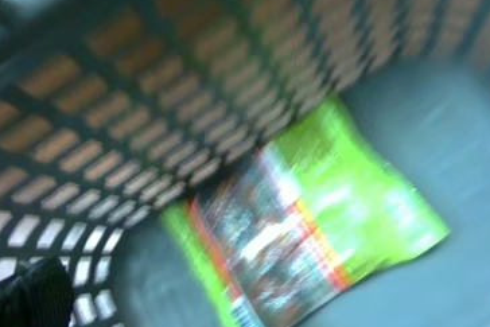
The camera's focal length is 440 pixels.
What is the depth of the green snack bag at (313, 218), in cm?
36.4
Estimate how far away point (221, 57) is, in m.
0.25
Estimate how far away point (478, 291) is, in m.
0.32
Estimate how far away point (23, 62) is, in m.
0.18
